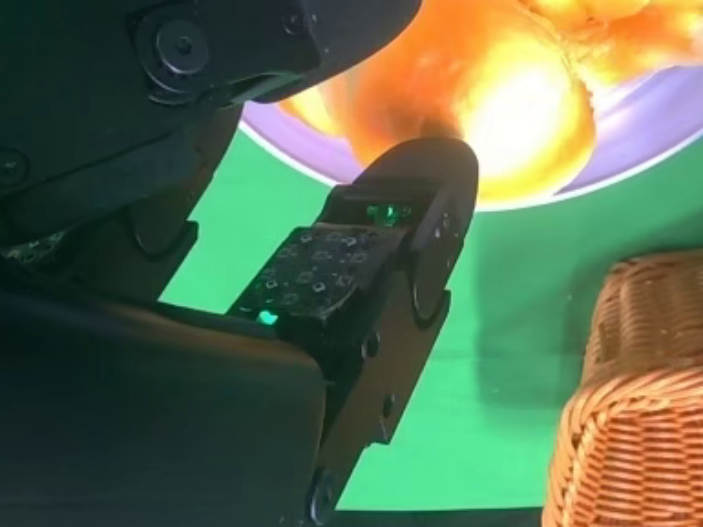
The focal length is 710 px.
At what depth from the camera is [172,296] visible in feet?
1.193

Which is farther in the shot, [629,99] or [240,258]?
[240,258]

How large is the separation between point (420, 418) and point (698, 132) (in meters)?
0.263

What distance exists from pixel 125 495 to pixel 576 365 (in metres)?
0.350

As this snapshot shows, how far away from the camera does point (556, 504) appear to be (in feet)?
1.142

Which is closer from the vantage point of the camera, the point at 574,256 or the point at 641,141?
the point at 641,141

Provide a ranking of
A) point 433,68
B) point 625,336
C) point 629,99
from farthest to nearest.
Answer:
1. point 625,336
2. point 629,99
3. point 433,68

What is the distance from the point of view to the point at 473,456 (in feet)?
1.610

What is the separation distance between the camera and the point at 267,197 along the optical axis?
1.000 feet

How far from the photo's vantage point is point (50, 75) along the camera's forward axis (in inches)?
3.73

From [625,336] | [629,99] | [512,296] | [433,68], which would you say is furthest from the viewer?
[512,296]

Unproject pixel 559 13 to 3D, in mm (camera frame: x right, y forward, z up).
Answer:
(57, 193, 69)

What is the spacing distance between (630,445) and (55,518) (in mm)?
379

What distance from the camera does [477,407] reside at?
439 millimetres

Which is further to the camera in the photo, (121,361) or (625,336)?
(625,336)

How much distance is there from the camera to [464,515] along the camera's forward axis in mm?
855

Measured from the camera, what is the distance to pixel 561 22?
194 millimetres

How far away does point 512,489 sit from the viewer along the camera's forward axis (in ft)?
1.738

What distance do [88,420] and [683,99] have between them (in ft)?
0.755

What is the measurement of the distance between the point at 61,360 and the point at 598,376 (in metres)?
0.245

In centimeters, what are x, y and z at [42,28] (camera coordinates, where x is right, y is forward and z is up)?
(-4.2, 9.3, 3.2)

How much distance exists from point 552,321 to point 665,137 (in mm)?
140

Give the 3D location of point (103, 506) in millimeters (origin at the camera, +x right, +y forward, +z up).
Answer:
(-28, 80, -27)
